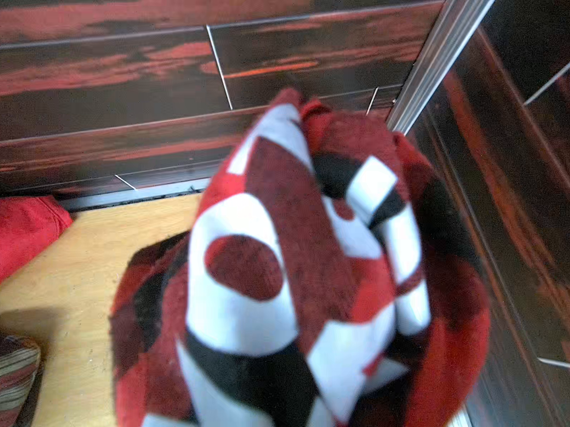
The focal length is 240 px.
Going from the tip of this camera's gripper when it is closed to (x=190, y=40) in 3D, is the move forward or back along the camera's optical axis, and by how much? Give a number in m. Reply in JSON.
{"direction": "forward", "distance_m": 0.148}

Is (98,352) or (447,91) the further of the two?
(98,352)

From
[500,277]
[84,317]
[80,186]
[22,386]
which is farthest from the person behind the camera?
[80,186]

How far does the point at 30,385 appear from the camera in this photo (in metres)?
0.34

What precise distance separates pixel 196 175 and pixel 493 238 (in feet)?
1.52

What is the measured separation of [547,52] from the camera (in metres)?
0.18

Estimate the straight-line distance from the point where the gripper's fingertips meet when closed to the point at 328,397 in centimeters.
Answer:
4.7

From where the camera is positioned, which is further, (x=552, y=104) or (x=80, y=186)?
(x=80, y=186)

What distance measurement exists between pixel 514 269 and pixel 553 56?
194 mm

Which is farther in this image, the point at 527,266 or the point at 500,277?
the point at 500,277

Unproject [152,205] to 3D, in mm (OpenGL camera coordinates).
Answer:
(-240, 14, -456)

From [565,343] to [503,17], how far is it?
0.966 ft

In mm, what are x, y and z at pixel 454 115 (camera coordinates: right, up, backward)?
(217, 117, -288)

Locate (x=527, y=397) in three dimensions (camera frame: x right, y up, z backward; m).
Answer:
(0.276, -0.197, -0.256)

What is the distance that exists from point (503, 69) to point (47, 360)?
669mm

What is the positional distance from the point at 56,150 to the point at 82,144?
0.120ft

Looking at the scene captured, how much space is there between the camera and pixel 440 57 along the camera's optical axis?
27.6 centimetres

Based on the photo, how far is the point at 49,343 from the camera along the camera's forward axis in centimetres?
38.3

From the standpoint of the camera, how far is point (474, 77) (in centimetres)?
25.1

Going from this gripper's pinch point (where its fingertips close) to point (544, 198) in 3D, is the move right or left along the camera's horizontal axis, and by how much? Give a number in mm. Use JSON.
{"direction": "right", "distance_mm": 237}

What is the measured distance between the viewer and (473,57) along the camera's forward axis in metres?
0.25

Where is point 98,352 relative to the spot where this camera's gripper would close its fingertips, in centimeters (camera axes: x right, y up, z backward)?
(-27.9, -14.4, -28.1)

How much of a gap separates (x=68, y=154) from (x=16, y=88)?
111 millimetres

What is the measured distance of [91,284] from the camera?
410 mm

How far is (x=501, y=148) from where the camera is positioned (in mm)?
237

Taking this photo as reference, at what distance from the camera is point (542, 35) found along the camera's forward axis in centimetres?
18.5

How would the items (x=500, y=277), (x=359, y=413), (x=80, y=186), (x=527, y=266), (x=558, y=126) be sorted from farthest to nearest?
(x=80, y=186)
(x=500, y=277)
(x=527, y=266)
(x=558, y=126)
(x=359, y=413)
